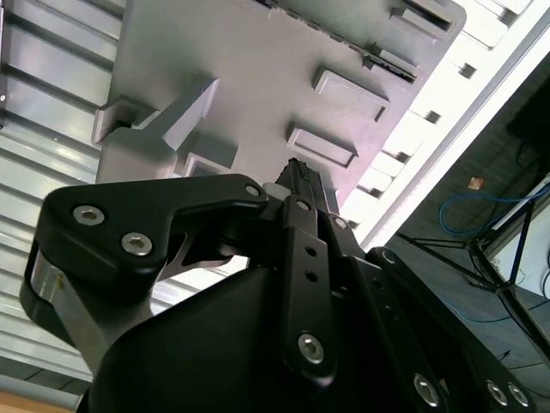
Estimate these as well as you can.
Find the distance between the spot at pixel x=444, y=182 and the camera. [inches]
48.1 in

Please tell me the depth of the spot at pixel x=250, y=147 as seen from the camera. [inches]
11.2 in

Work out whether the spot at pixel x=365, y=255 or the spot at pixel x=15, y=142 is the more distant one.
the spot at pixel x=15, y=142

